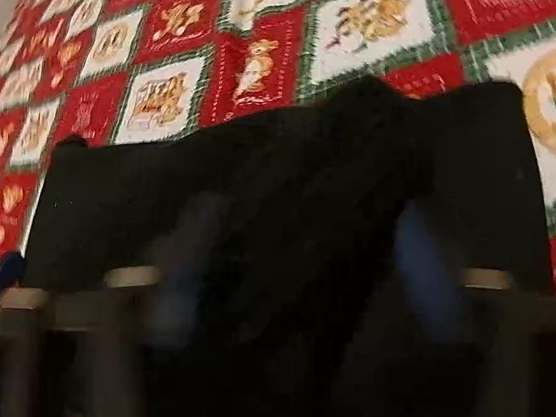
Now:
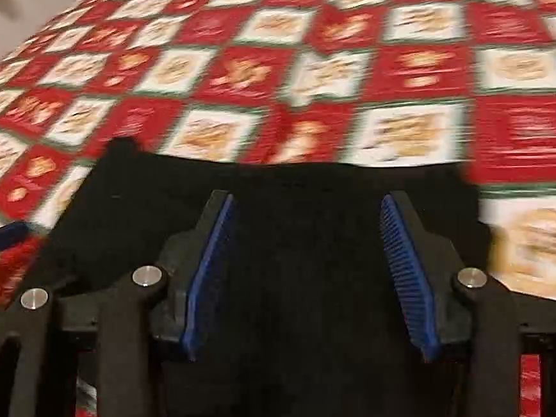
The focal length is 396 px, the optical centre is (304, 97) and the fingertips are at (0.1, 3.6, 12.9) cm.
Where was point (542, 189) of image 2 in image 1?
[545, 29]
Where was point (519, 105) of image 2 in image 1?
out of view
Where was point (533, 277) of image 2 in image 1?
out of view
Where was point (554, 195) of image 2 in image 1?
out of view
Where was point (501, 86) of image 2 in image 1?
out of view
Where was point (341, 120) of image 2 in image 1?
[294, 27]
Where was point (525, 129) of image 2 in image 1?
out of view
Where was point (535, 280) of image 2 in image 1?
out of view
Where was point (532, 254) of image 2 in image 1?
out of view
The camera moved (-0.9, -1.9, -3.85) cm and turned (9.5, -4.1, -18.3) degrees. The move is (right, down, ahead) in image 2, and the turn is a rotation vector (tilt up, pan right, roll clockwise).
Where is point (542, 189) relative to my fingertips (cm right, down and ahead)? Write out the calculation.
Match in image 1: (545, 29)
Lens distortion: too large to triangulate
Depth: about 18.9 cm
Right of the camera: about 13.4 cm
Down from the camera: about 5.2 cm
From the fingertips = (right, down, depth) - fingertips = (13.4, 5.2, 18.9) - (0.1, 3.6, 12.9) = (13.3, 1.6, 6.0) cm
Between the fingers? no
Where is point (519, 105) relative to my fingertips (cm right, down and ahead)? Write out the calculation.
Match in image 1: out of view, so can't triangulate
Depth: about 26.1 cm
Right of the camera: about 15.8 cm
Down from the camera: about 0.6 cm
From the fingertips = (right, down, depth) - fingertips = (15.8, 0.6, 26.1) - (0.1, 3.6, 12.9) = (15.7, -3.0, 13.2) cm
Between the fingers? no
